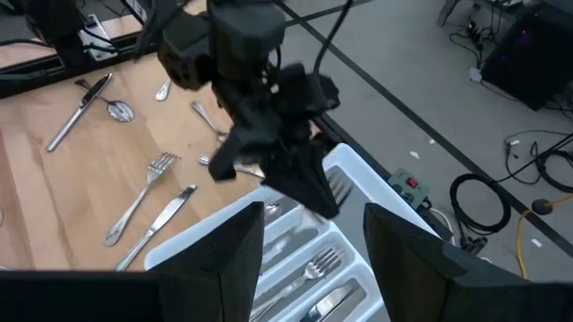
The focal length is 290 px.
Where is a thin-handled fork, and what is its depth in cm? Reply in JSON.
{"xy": [162, 162], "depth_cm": 54.5}
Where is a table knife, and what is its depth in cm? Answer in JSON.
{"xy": [90, 97], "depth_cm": 61.7}
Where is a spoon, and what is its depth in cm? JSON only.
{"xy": [120, 111], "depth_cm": 60.1}
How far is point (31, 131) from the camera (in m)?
0.565
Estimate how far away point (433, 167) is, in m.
1.654
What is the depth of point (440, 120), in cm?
188.2
